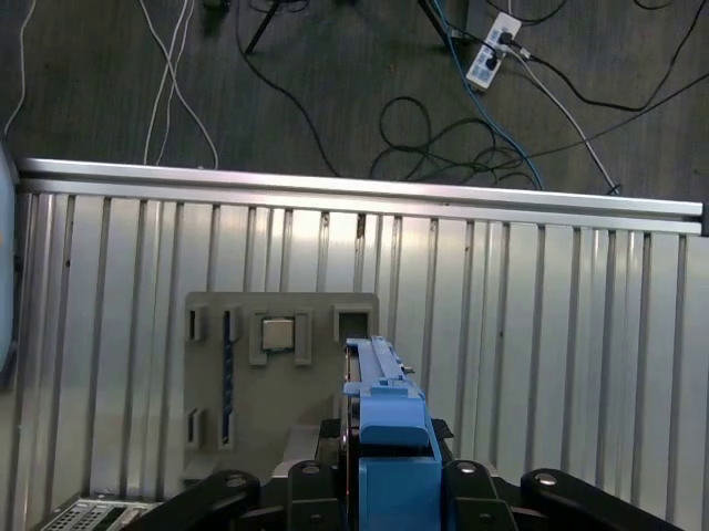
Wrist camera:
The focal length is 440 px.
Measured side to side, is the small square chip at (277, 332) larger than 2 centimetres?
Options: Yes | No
Yes
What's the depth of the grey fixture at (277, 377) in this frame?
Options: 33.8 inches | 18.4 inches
18.4 inches
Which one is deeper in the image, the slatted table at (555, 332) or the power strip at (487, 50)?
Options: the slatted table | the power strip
the power strip
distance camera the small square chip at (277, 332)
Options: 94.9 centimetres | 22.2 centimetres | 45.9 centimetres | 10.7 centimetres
45.9 centimetres
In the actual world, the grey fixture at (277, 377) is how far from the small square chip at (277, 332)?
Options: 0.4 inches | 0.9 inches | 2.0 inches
2.0 inches
